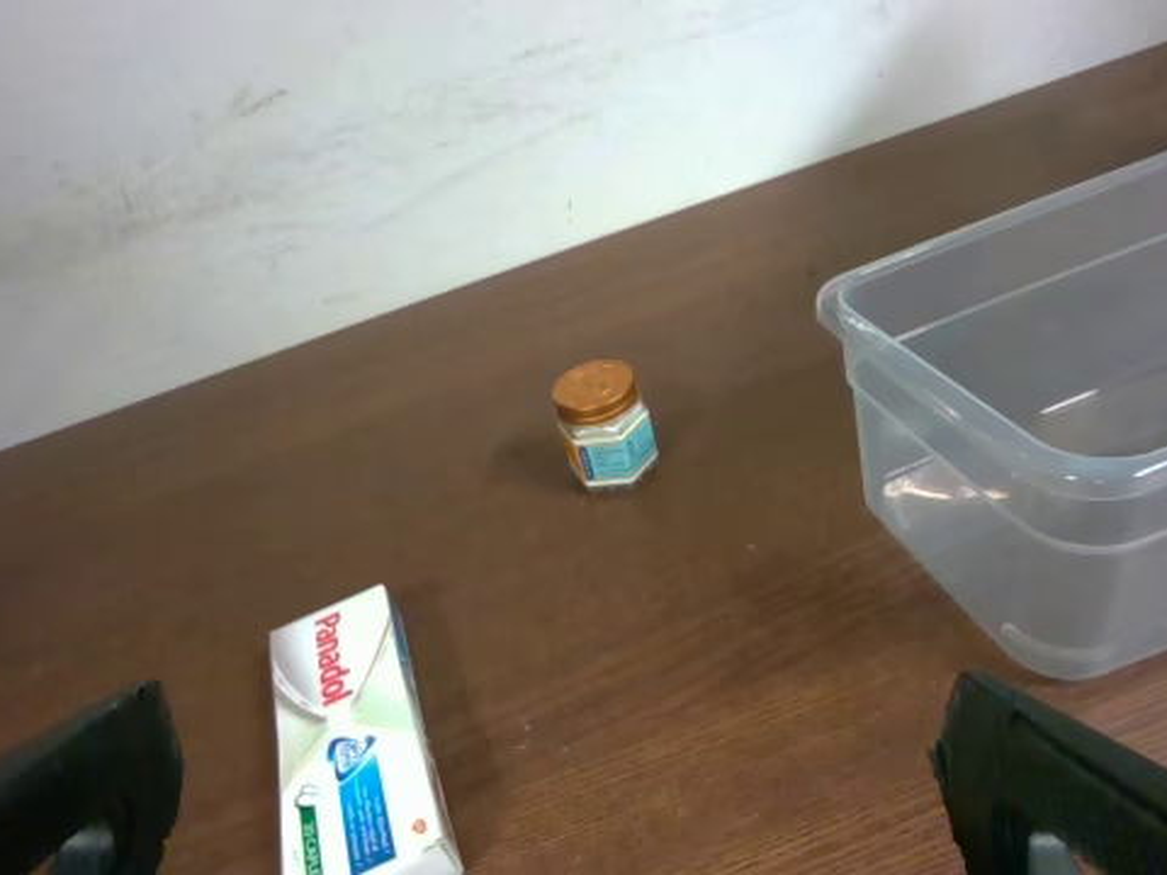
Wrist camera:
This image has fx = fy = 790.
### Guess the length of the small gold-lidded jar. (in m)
0.061 m

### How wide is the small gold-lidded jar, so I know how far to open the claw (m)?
0.040 m

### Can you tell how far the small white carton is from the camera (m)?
0.248 m

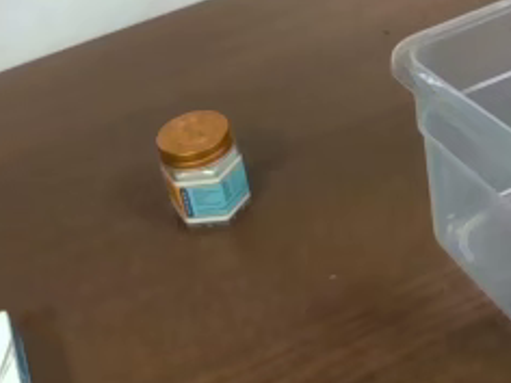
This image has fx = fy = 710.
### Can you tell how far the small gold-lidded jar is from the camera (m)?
0.360 m

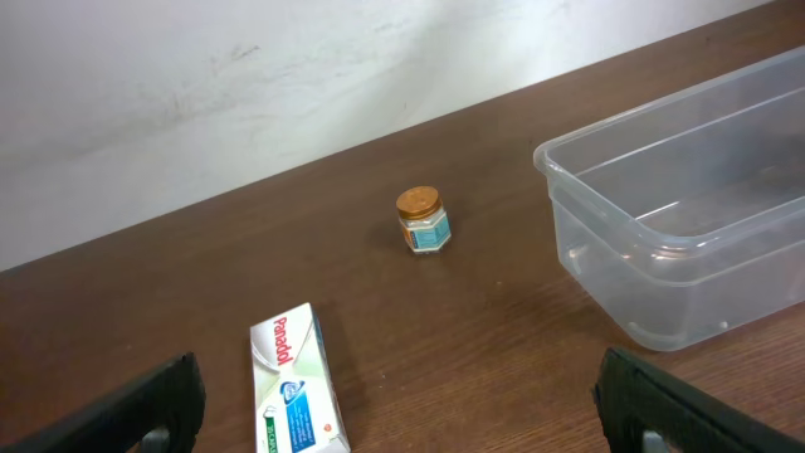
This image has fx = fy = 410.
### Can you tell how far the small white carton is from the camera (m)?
0.242 m

